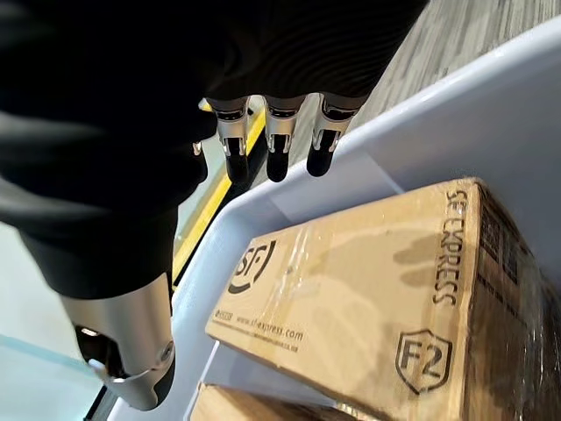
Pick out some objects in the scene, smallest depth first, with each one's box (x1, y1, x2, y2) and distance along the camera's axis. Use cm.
- white plastic bin: [110, 18, 561, 421]; 12.2 cm
- brown cardboard box: [207, 179, 542, 420]; 12.9 cm

